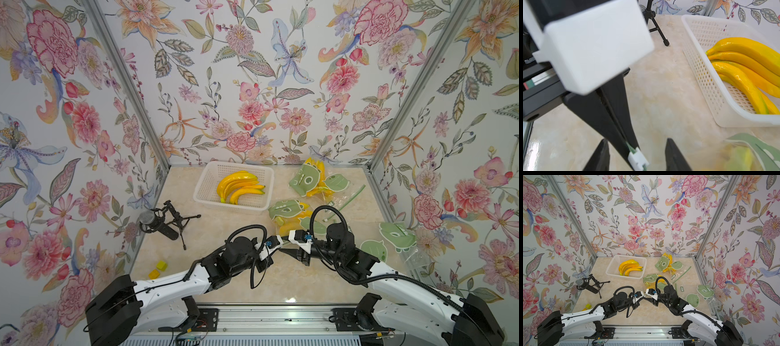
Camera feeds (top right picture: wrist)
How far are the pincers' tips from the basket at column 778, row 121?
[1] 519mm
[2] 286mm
2
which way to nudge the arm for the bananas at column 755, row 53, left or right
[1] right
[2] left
1
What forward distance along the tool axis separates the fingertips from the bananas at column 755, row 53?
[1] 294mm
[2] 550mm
1
